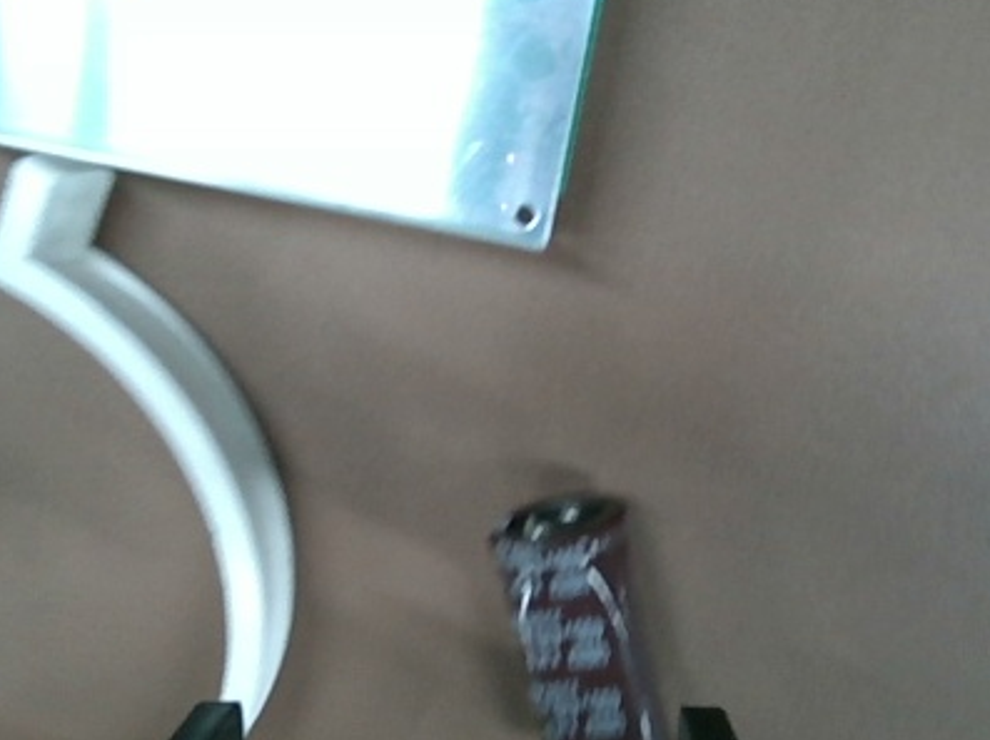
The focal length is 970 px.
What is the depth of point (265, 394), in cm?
21.5
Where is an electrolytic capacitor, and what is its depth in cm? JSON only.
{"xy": [564, 544], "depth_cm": 19.9}
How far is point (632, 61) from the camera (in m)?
0.194
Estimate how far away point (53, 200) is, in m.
0.187
